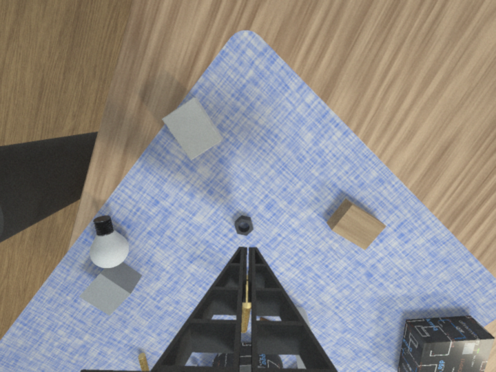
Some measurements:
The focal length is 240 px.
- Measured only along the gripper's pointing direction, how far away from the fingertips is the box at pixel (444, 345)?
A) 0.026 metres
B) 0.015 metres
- A) 0.026 metres
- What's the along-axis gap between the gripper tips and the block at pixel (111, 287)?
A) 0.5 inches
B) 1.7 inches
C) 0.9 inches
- C) 0.9 inches
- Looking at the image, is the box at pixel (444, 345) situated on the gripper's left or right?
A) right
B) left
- A) right
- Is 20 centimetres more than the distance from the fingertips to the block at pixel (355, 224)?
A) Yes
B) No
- A) Yes
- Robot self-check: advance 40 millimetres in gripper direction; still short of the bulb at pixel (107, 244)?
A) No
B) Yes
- A) No
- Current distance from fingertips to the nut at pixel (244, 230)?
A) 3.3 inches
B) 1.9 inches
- B) 1.9 inches
